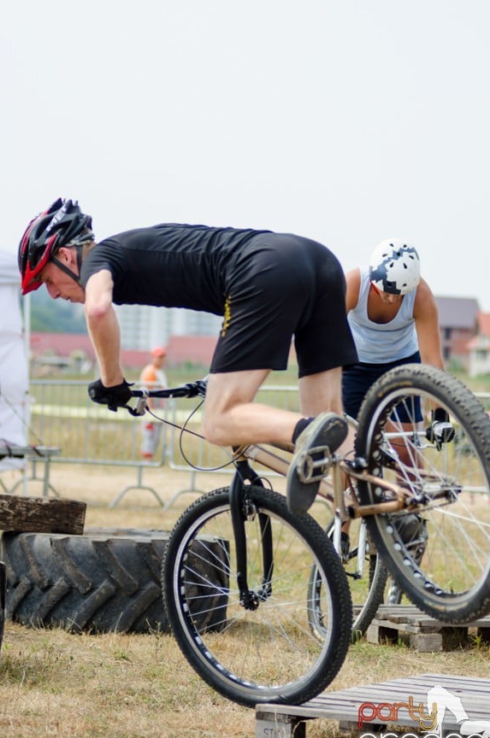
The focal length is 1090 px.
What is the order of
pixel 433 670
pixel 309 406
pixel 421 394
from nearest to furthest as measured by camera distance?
pixel 421 394, pixel 309 406, pixel 433 670

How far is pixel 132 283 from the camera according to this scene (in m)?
4.08

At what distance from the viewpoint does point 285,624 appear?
5.93 metres

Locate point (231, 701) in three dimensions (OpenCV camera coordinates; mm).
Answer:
(-58, 1412, 4626)

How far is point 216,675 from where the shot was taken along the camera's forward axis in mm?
4395

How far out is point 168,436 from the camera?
1466cm

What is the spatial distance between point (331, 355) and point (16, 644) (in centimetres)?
250

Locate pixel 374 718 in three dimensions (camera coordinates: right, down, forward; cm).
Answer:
(46, 125, 390)

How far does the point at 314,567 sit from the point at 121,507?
8332mm

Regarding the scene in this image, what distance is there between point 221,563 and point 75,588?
1.05m

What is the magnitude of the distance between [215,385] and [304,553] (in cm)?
122

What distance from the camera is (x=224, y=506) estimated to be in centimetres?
432

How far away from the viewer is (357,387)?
6.22m

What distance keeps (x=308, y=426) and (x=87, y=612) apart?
9.19 ft

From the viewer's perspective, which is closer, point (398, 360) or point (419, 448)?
point (419, 448)

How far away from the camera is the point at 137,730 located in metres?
4.11

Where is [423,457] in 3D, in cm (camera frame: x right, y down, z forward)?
(64, 32, 390)

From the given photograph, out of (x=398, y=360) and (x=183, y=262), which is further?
(x=398, y=360)

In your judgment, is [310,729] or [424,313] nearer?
[310,729]

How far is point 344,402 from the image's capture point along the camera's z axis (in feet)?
20.5

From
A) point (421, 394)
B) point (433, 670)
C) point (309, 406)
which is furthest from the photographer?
point (433, 670)

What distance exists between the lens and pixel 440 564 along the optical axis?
29.0 feet

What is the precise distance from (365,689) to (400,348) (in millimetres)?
2363
